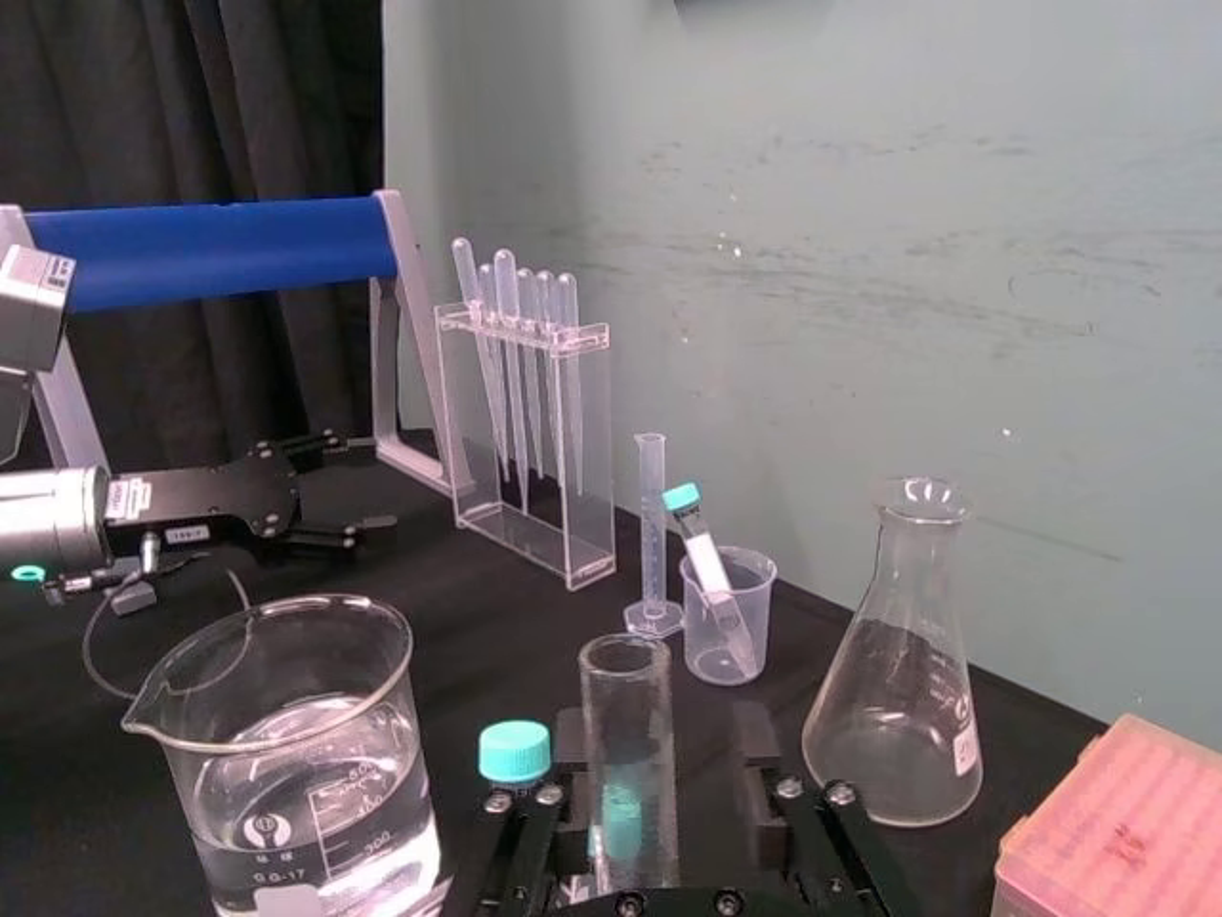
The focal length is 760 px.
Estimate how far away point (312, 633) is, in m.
0.309
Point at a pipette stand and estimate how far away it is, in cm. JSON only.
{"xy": [569, 543], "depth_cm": 53.1}
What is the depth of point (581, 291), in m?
1.042
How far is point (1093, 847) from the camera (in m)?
0.267
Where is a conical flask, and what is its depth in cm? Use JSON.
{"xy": [888, 726], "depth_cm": 33.4}
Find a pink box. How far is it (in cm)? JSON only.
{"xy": [1121, 841], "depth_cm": 26.9}
